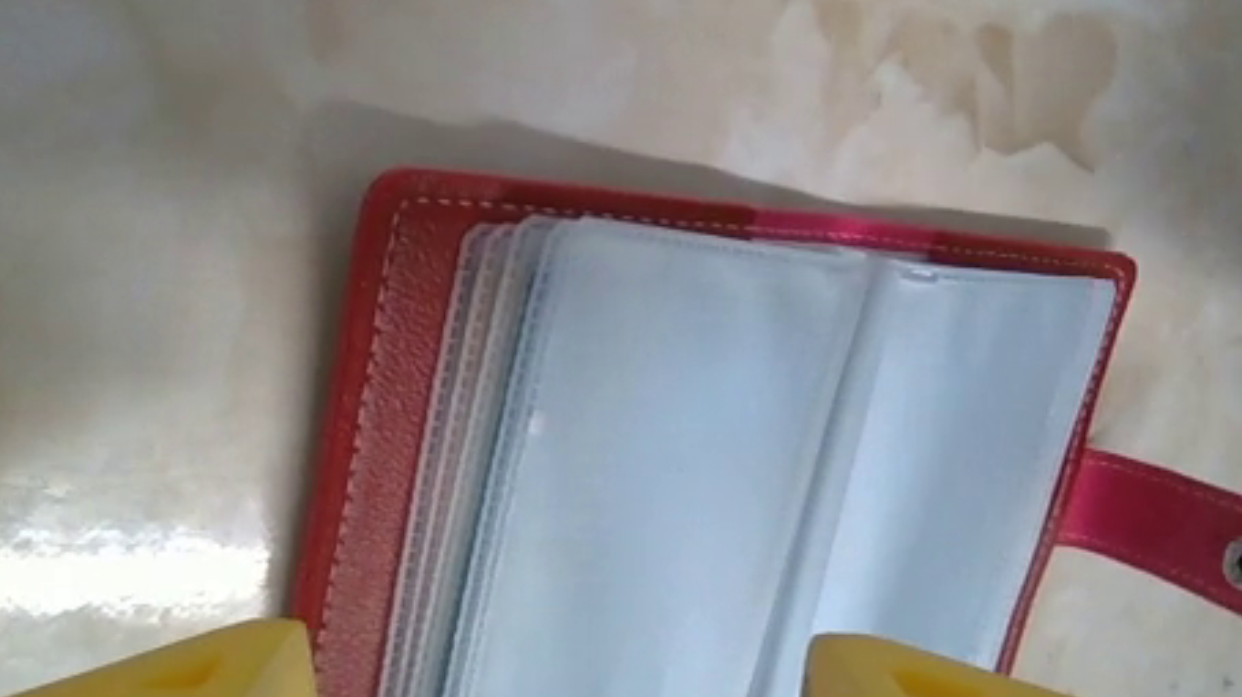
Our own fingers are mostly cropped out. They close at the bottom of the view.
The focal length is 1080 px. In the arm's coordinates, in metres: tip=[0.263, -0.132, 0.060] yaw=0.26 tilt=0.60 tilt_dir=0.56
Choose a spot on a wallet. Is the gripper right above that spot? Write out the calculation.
Wallet: pixel (657, 441)
Going straight down, the gripper lands at: (363, 491)
Gap right in the image ≈ 0.041 m
Gap up in the image ≈ -0.002 m
Image right, in the arm's axes = (cos(yaw), sin(yaw)) = (cos(0.26), sin(0.26)) = (0.966, 0.257)
Image up, in the arm's axes = (-sin(yaw), cos(yaw)) = (-0.257, 0.966)
Move = gap right × image right + gap up × image up = 0.041 × (0.966, 0.257) + (-0.002) × (-0.257, 0.966) = (0.040, 0.009) m
New position = tip + move = (0.263, -0.132) + (0.040, 0.009) = (0.303, -0.123) m
Distance to move = √(0.040² + 0.009²) = 0.041 m
Lined up (within 0.02 m)? 0.041 ≥ 0.02, so no
